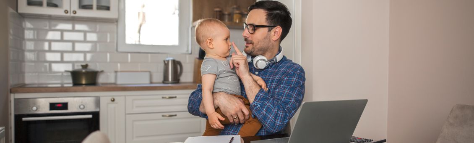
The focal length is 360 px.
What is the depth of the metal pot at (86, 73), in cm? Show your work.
Opposite edges: (65, 71), (103, 71)
Physical span: about 33.5 cm
Apparent span = 103 - 65 = 38 px
Depth = focal length * physical span / apparent span = 360 * 33.5 / 38 = 317.4 cm
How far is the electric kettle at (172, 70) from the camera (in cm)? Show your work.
Opposite edges: (172, 57), (172, 83)
Physical span: about 25.2 cm
Apparent span = 83 - 57 = 26 px
Depth = focal length * physical span / apparent span = 360 * 25.2 / 26 = 348.9 cm
